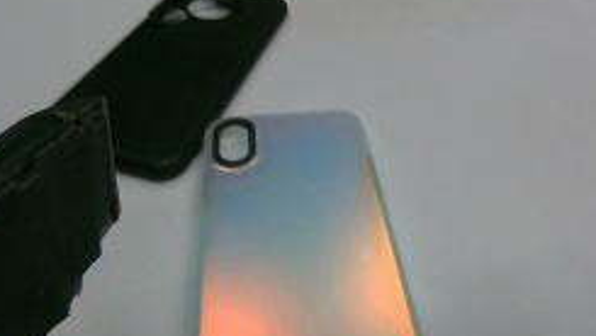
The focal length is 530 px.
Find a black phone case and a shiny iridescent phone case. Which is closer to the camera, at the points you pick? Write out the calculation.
Black phone case: pixel (169, 76), depth ≈ 27.3 cm
Shiny iridescent phone case: pixel (310, 329), depth ≈ 18.2 cm
Depths: 18.2 < 27.3
Closer to the camera: shiny iridescent phone case
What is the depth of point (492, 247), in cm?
21.4
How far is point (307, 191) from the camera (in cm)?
23.2
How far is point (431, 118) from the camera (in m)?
0.275
